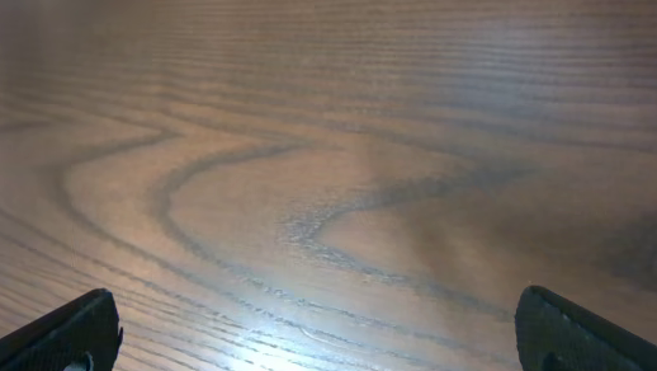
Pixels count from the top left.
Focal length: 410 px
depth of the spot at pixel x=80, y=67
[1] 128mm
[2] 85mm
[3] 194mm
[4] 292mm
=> 4
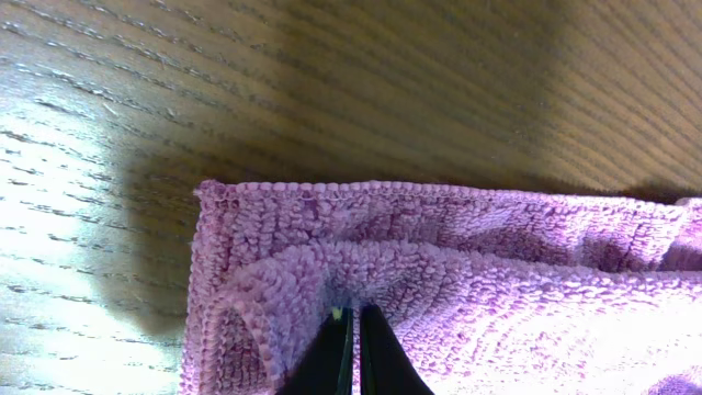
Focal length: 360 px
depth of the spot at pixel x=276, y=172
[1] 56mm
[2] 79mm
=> 2
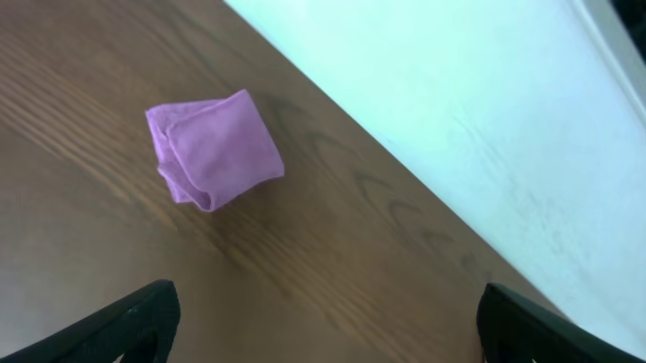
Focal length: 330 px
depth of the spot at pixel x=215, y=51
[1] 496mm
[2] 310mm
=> 1
